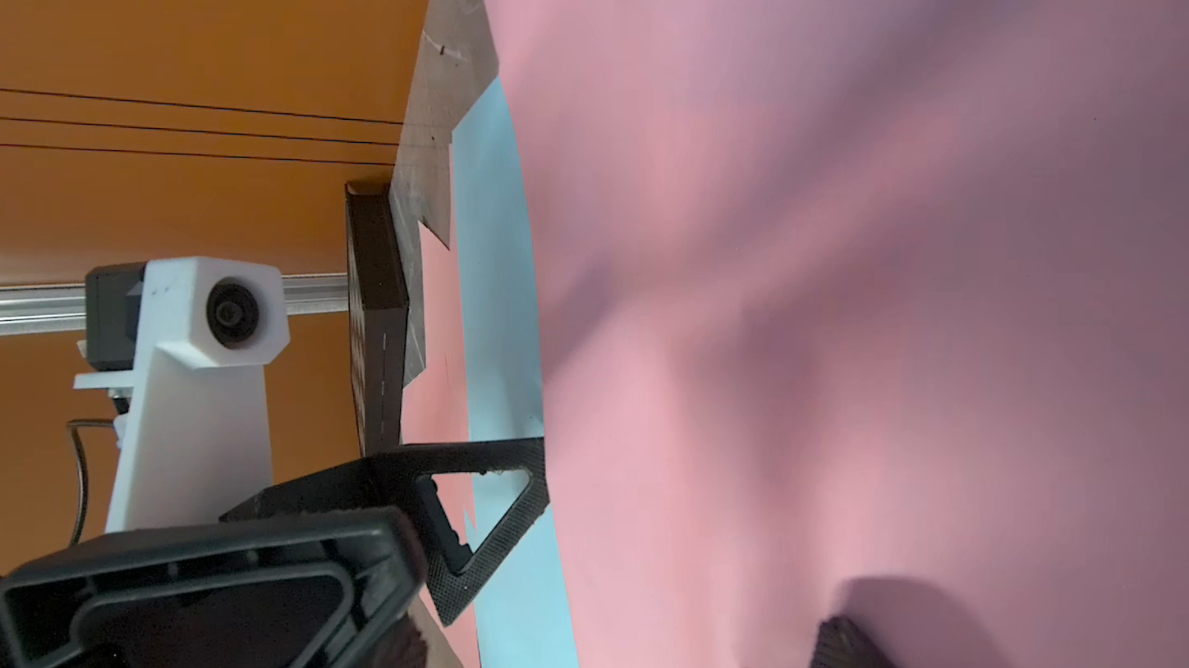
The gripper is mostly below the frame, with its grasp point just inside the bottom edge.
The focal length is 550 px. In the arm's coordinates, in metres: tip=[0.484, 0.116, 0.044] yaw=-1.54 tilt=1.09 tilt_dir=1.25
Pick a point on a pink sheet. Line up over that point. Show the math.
Pink sheet: at (969, 134)
Going straight down, the gripper lands at: (773, 590)
Offset right in the image ≈ 0.031 m
Offset up in the image ≈ 0.078 m
Image right, in the arm's axes = (cos(yaw), sin(yaw)) = (cos(-1.54), sin(-1.54)) = (0.031, -1.000)
Image up, in the arm's axes = (-sin(yaw), cos(yaw)) = (1.000, 0.031)
Move = offset right × image right + offset up × image up = 0.031 × (0.031, -1.000) + 0.078 × (1.000, 0.031) = (0.079, -0.029) m
Goal = tip + move = (0.484, 0.116) + (0.079, -0.029) = (0.563, 0.087) m
Length of the move = √(0.079² + (-0.029)²) = 0.084 m
Already lined up (within 0.02 m)? 0.084 ≥ 0.02, so no
